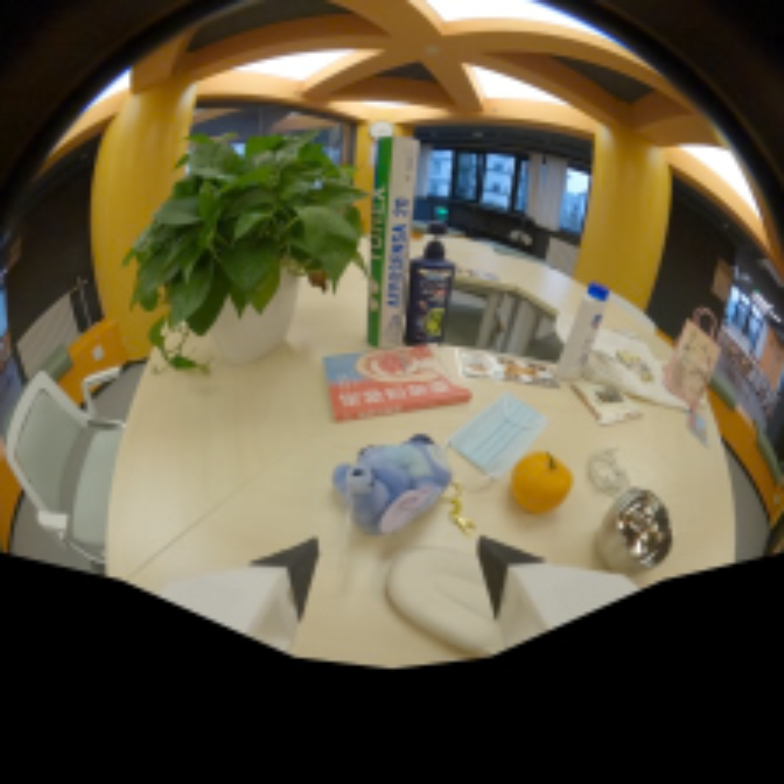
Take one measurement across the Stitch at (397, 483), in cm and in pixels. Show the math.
Physical size ≈ 8.0 cm
Edges: (369, 444), (418, 513)
Apparent size = √((418 − 369)² + (513 − 444)²) = 85 px
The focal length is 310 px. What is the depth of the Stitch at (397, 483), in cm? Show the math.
Depth = focal length × physical size ÷ apparent size = 310 × 8.0 ÷ 85 = 29.2 cm
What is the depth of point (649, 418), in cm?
46.9
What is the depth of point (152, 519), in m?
0.251
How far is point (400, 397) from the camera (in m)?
0.442
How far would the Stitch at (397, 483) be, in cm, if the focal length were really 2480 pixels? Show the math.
Depth = focal length × physical size ÷ apparent size = 2480 × 8.0 ÷ 85 = 233.4 cm
